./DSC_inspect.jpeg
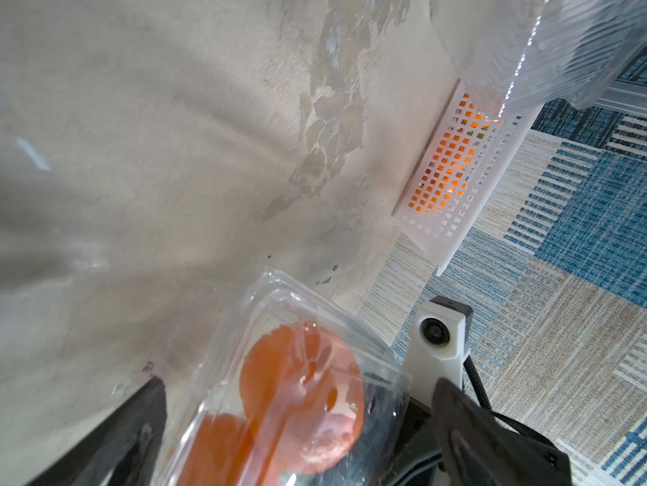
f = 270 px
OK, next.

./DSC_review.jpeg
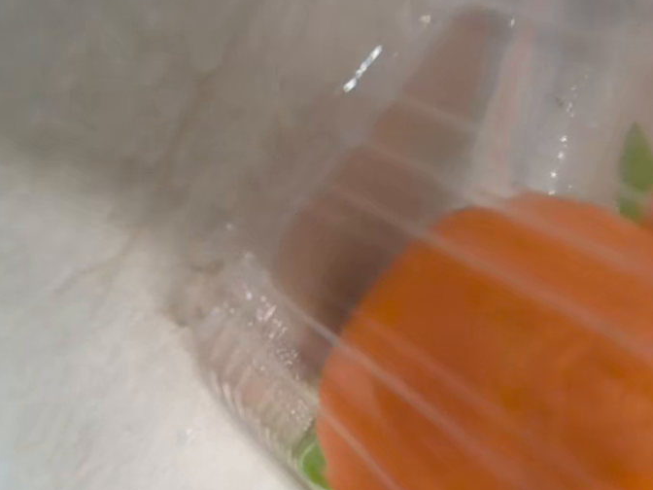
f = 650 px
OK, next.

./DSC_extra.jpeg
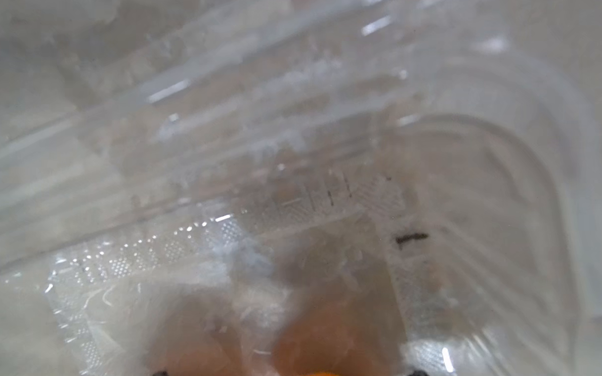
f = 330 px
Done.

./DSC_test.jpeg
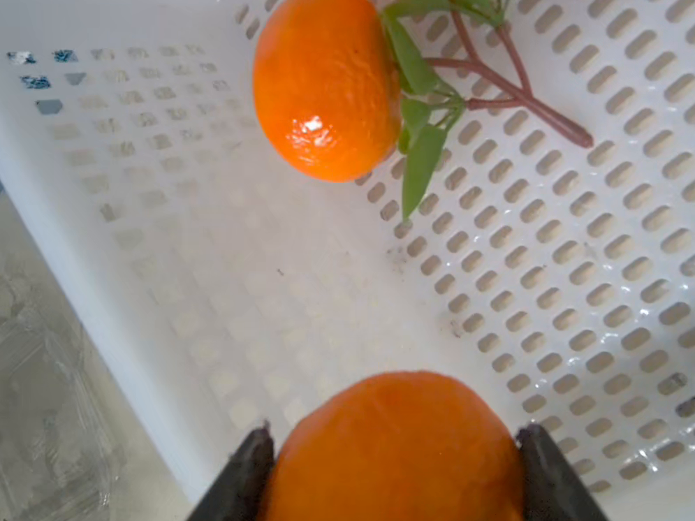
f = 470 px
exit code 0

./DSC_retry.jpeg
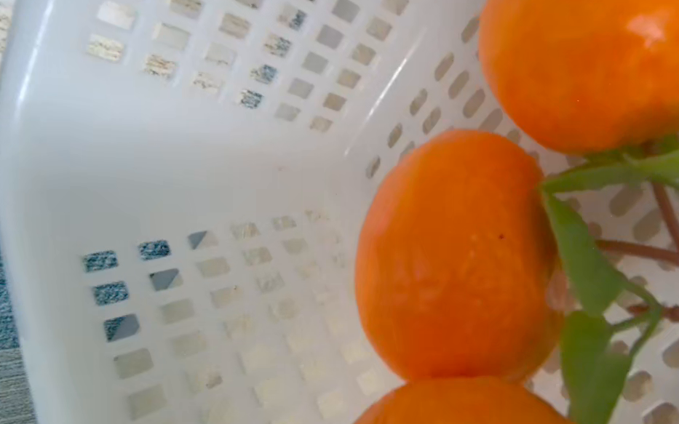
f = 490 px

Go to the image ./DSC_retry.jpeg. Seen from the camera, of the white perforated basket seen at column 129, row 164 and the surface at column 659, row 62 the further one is the white perforated basket seen at column 129, row 164.
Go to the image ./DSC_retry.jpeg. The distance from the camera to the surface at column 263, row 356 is 0.154 metres.
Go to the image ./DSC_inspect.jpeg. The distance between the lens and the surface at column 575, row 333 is 0.566 metres.
